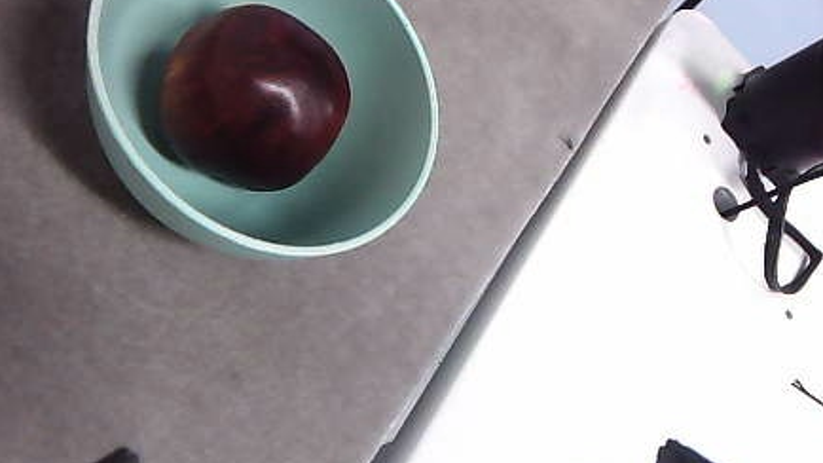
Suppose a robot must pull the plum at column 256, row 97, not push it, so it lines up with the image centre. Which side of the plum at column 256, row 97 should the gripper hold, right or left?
right
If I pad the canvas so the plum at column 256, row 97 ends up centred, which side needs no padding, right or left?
right
